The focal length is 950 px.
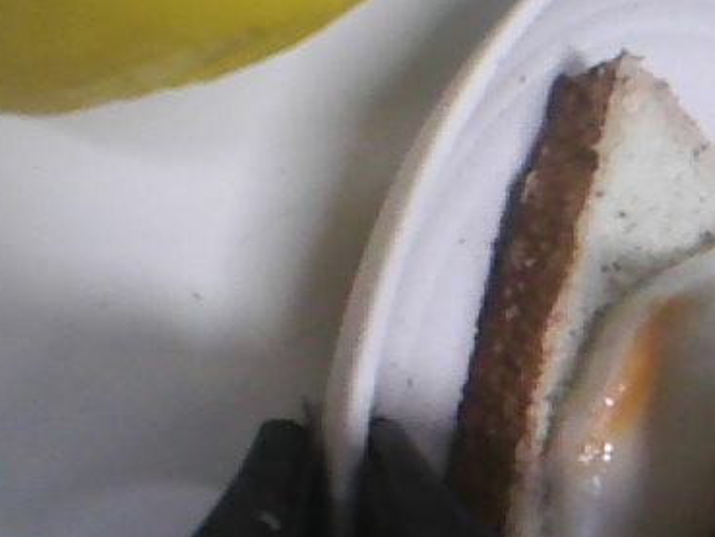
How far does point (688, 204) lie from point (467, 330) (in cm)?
4.1

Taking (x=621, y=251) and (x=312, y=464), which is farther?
(x=621, y=251)

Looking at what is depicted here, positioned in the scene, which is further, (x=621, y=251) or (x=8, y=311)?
(x=621, y=251)

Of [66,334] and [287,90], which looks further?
[287,90]

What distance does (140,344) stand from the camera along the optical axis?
0.12 meters

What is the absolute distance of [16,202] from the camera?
11.4 cm

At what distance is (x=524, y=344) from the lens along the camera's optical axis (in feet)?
0.48

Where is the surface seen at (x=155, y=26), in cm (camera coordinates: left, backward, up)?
(1.6, -7.7, 2.0)

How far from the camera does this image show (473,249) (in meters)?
0.15

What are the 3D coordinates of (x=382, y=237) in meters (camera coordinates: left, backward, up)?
(-0.003, -0.120, 0.004)

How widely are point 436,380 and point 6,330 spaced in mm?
65

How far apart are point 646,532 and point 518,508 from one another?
0.058 feet

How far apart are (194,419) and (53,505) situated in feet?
0.07

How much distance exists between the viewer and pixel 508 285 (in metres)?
0.15

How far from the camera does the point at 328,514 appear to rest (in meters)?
0.11

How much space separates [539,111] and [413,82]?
0.070 ft

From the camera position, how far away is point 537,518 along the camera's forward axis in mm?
139

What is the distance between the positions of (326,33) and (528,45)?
0.03m

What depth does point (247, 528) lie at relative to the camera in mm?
90

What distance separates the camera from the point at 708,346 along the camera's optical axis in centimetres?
14.1

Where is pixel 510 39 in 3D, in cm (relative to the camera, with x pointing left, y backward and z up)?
(-2.1, -13.2, 3.2)
